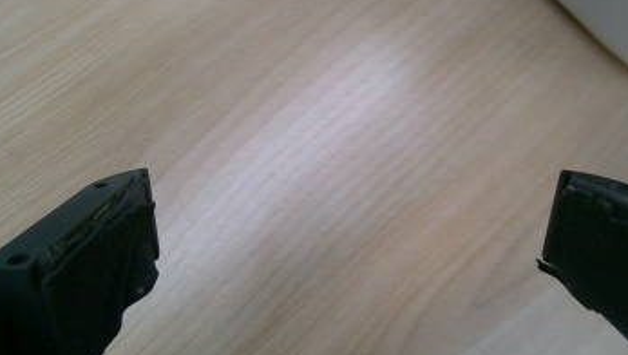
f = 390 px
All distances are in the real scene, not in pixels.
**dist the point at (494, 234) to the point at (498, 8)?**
I get 9.8cm.

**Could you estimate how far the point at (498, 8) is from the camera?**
Close to 17.0cm.

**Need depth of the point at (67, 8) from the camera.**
The camera is 18.0cm from the point at (67, 8).

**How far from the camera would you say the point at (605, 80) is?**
Approximately 16.1cm.

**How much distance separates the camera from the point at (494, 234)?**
Maybe 15.0cm.

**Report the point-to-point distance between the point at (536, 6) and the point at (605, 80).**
Just about 4.2cm.

